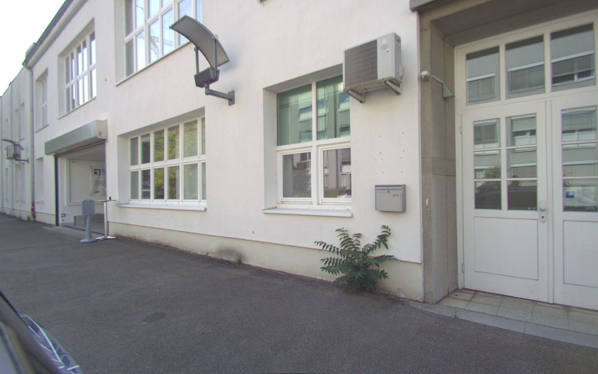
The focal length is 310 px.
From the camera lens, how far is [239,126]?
584cm

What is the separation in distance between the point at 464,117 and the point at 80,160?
16.7 meters

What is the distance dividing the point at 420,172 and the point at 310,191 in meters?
1.97

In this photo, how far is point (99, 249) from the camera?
306 inches

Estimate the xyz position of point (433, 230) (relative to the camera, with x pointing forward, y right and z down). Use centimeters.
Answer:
(367, 164, 51)

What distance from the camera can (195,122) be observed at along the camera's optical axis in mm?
7960

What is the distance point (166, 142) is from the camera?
1012 centimetres

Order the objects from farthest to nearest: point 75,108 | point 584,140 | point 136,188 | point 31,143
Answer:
point 31,143 > point 75,108 > point 136,188 > point 584,140

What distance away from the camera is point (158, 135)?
9.09 m

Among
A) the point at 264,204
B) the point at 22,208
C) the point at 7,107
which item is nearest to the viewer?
the point at 264,204

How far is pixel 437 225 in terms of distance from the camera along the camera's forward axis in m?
3.64

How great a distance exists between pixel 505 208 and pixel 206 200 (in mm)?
5646

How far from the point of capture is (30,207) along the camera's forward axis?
17.2 m

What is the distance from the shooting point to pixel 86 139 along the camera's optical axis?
10542mm

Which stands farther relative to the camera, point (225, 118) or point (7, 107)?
point (7, 107)

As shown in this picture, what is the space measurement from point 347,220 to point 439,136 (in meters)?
1.56

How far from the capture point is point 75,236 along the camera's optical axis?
11.2 m

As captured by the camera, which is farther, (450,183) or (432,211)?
(450,183)

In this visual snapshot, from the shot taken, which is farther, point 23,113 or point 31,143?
point 23,113

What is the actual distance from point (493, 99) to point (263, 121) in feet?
11.2

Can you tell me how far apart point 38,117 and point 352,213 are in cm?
1985

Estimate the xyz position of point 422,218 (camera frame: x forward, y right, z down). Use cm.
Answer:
(367, 151, 37)

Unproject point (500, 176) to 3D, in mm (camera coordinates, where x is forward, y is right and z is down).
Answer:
(3931, 2607, -114)
